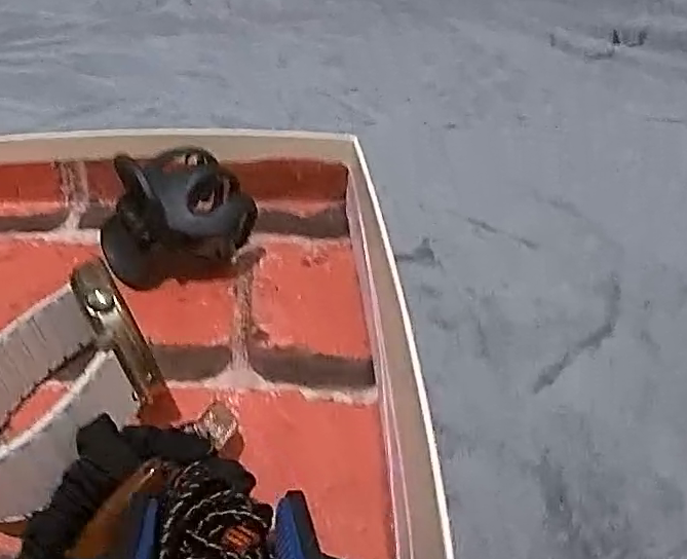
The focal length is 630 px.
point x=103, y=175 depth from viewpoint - 0.254 m
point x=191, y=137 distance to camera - 0.248 m
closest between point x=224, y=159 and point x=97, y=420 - point x=97, y=420
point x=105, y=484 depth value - 0.125 m
